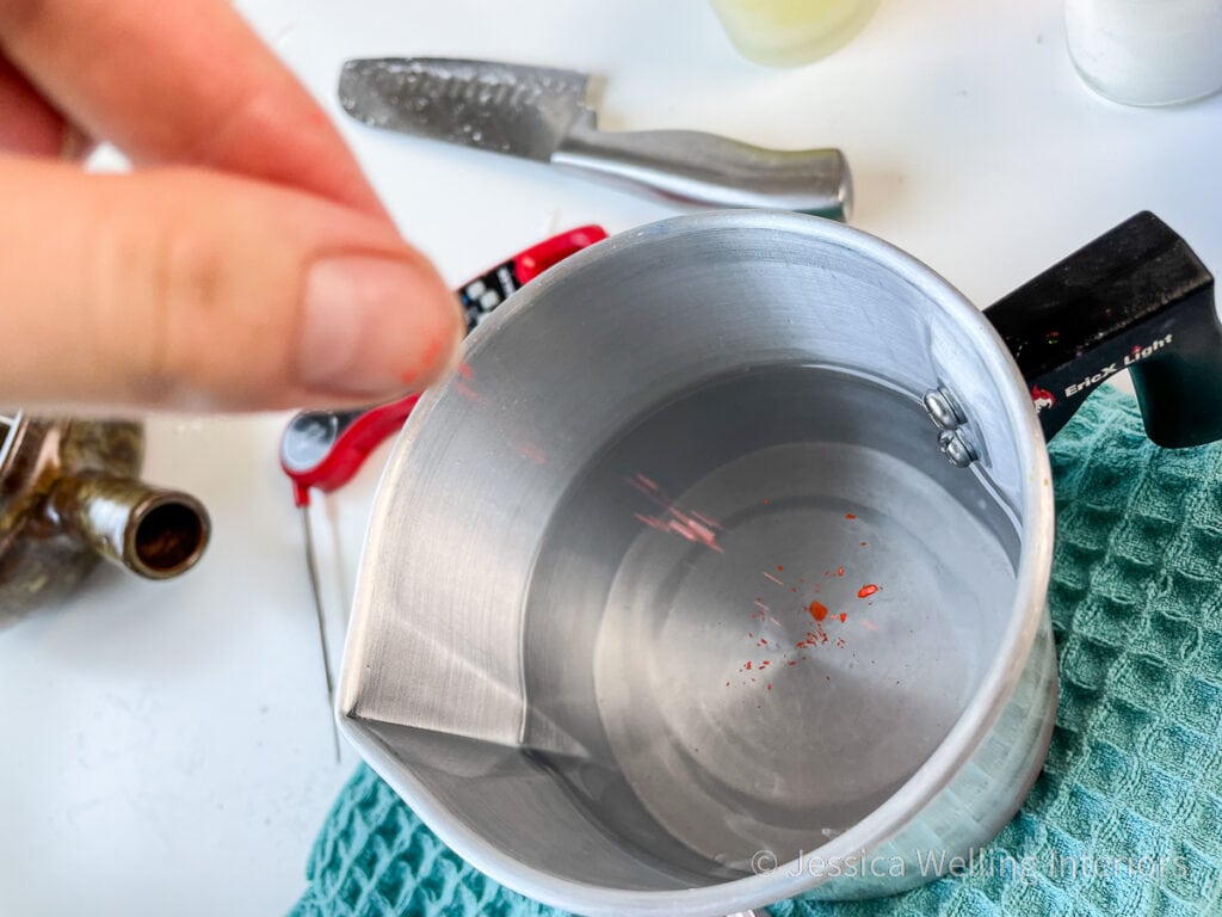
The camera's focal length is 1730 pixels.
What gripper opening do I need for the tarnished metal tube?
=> 2.7 centimetres
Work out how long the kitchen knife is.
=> 17.2 centimetres
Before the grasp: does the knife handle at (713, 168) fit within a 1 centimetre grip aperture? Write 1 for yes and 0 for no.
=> 0
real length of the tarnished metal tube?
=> 5.2 centimetres
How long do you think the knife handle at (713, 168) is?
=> 9.3 centimetres
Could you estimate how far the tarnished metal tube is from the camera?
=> 54.1 centimetres
